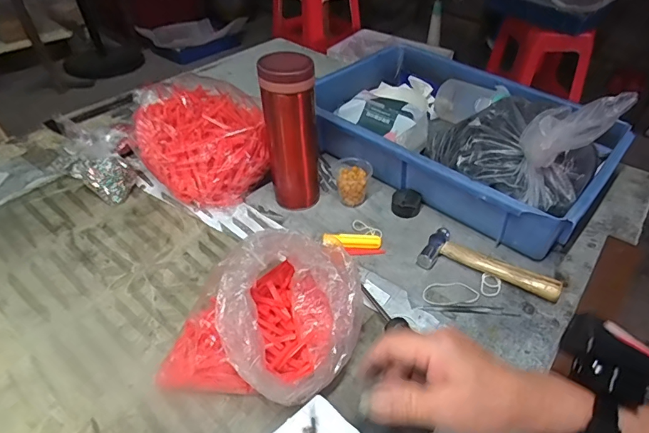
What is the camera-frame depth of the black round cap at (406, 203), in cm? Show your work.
Opposite edges: (390, 203), (422, 203)
Real span parallel to the image plane ≈ 4.2 cm
Span in pixels = 422 - 390 = 32 px
Focal length ≈ 430 px
Distance = focal length * real span / span in pixels = 430 * 4.2 / 32 = 56.4 cm
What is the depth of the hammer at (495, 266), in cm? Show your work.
Opposite edges: (427, 242), (557, 301)
Real span parallel to the image plane ≈ 16.3 cm
Span in pixels = sqrt((557 - 427)^2 + (301 - 242)^2) = 143 px
Distance = focal length * real span / span in pixels = 430 * 16.3 / 143 = 49.0 cm
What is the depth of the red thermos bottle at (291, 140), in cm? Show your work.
Opposite edges: (284, 51), (303, 209)
Real span parallel to the image plane ≈ 19.4 cm
Span in pixels = sqrt((303 - 284)^2 + (209 - 51)^2) = 159 px
Distance = focal length * real span / span in pixels = 430 * 19.4 / 159 = 52.5 cm
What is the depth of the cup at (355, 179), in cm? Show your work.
Opposite edges: (353, 157), (353, 207)
Real span parallel to the image plane ≈ 6.7 cm
Span in pixels = 207 - 157 = 50 px
Distance = focal length * real span / span in pixels = 430 * 6.7 / 50 = 57.6 cm
